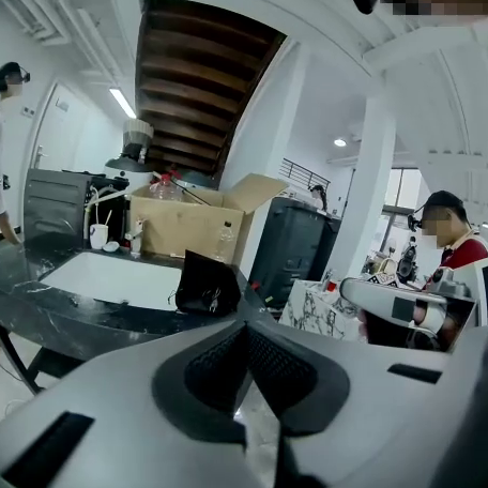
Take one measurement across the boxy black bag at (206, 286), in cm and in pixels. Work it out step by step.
Real size ≈ 19.9 cm
Edge pixels: (180, 279), (240, 295)
Apparent size = √((240 − 180)² + (295 − 279)²) = 62 px
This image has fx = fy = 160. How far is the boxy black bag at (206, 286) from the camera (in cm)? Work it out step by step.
Distance from the camera = focal length × real size ÷ apparent size = 160 × 19.9 ÷ 62 = 51.4 cm
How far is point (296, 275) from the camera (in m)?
1.36
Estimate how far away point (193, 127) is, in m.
1.89
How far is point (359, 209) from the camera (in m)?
1.21
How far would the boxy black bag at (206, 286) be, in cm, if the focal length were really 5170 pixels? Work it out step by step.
Distance from the camera = focal length × real size ÷ apparent size = 5170 × 19.9 ÷ 62 = 1659.4 cm
